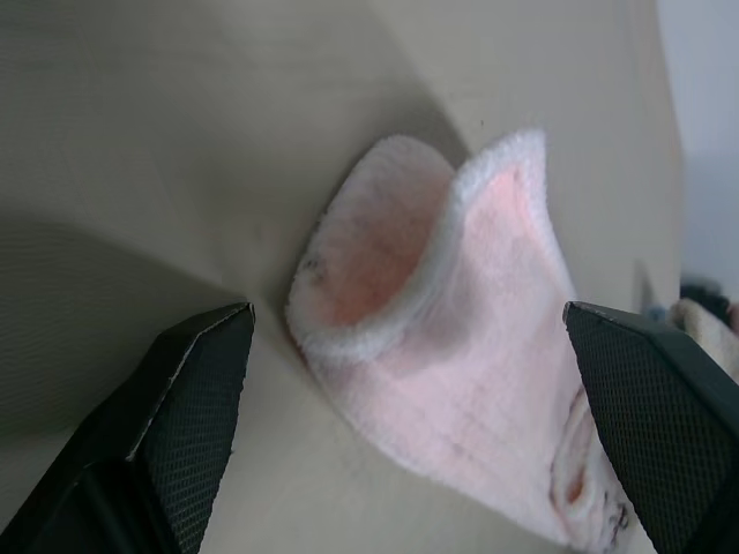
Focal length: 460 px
Which one is less deep in the scene, the spot at pixel (x=681, y=379) or the spot at pixel (x=299, y=120)? the spot at pixel (x=681, y=379)
Which one is less deep in the scene, the spot at pixel (x=280, y=171) or the spot at pixel (x=385, y=532)? the spot at pixel (x=280, y=171)
Which one is less deep in the scene, the spot at pixel (x=679, y=509) or the spot at pixel (x=283, y=285)? the spot at pixel (x=679, y=509)
Between the spot at pixel (x=679, y=509) and the spot at pixel (x=385, y=532), what's the distance? approximately 95 millimeters
i need the depth for the spot at pixel (x=112, y=294) approximately 80 millimeters
If you measured straight from the spot at pixel (x=299, y=120) to the spot at pixel (x=112, y=294) with a ruler, what would you get? approximately 59 millimeters
